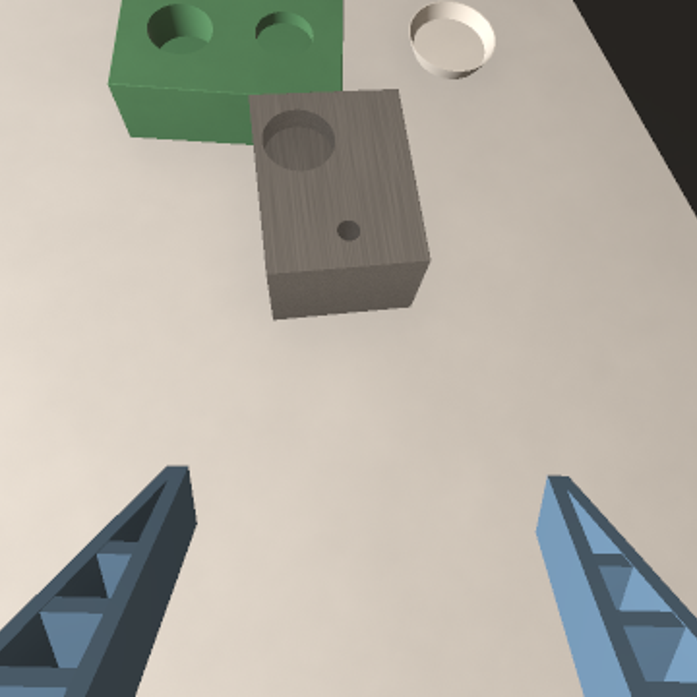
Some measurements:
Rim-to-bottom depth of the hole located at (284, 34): 0.9 cm
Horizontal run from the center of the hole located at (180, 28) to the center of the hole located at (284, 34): 6.5 cm
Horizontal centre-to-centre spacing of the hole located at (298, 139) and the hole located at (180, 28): 11.9 cm
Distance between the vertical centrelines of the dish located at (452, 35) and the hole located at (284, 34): 13.0 cm
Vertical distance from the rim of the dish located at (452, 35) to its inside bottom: 1.1 cm
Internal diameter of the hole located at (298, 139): 4.1 cm
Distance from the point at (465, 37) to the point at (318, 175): 21.5 cm
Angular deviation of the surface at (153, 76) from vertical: 89°
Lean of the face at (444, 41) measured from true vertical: 90°
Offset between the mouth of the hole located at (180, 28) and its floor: 2.6 cm
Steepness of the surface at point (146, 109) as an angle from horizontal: 90°
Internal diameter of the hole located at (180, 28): 4.0 cm
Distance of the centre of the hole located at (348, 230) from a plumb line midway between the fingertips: 15.5 cm
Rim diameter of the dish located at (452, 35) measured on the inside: 6.4 cm
